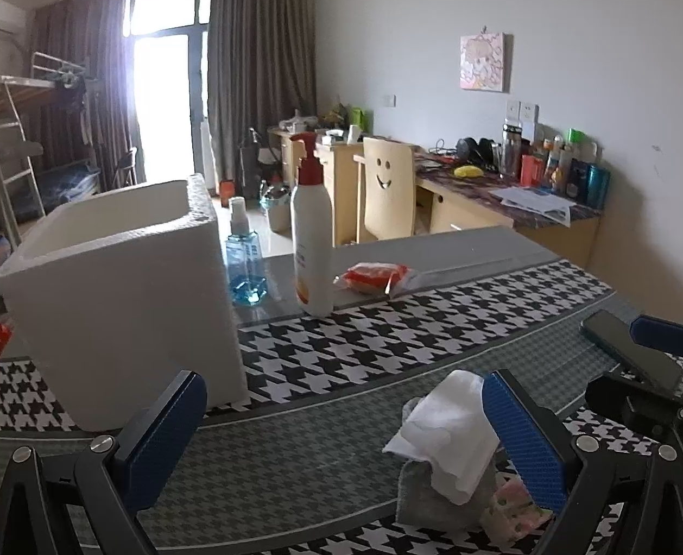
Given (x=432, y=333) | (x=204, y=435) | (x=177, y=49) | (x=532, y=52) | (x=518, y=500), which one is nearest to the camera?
(x=518, y=500)

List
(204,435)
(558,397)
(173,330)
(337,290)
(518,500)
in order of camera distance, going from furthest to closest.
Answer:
(337,290)
(558,397)
(204,435)
(173,330)
(518,500)

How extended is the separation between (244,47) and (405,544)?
3.921 m

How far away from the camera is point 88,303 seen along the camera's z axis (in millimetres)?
170

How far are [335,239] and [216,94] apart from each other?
236.0 cm

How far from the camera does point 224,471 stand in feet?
0.676

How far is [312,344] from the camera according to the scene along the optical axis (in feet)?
1.110

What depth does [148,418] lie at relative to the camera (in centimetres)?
7.6

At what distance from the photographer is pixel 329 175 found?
1876 millimetres

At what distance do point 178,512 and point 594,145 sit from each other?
1.417m

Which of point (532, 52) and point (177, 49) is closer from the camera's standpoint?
point (532, 52)

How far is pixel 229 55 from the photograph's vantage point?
9.333 ft

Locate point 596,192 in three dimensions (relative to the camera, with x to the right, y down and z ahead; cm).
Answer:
(89.4, -29.6, 89.2)

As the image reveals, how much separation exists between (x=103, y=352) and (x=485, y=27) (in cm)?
179.9

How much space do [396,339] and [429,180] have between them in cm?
80.0

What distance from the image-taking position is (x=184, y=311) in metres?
0.207

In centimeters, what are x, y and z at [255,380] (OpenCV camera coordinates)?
(-7.9, 9.5, 29.1)

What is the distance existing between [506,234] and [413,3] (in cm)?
187.6

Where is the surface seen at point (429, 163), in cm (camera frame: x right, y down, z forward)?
(34.5, -44.8, 123.5)

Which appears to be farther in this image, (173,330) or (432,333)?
(432,333)

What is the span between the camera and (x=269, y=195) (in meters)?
2.531

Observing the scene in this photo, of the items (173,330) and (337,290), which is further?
(337,290)

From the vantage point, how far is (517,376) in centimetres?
28.9
